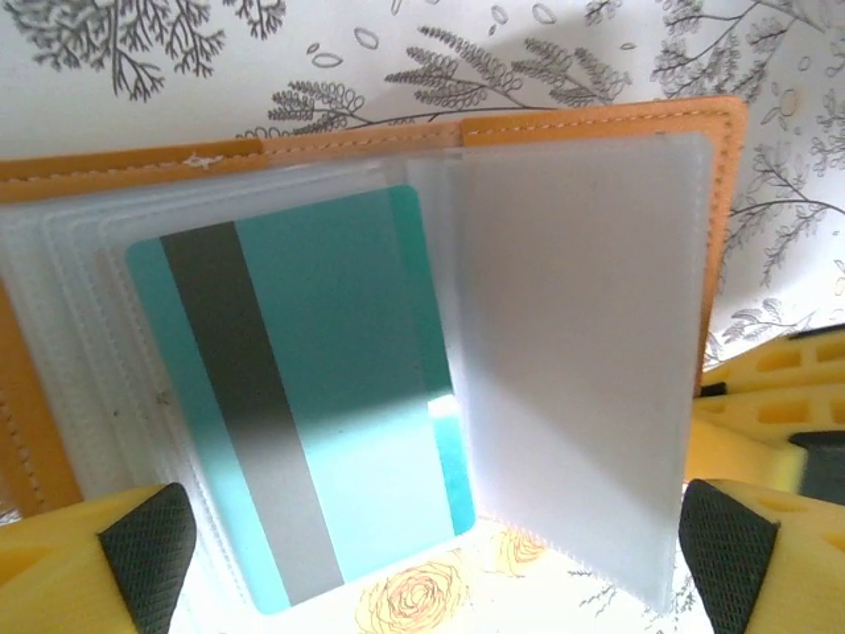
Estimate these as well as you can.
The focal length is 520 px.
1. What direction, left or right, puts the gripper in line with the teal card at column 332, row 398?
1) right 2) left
2
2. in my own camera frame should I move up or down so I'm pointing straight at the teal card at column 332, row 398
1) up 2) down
1
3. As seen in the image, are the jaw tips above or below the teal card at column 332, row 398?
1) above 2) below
2
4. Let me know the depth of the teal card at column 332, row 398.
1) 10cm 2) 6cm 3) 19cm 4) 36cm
1
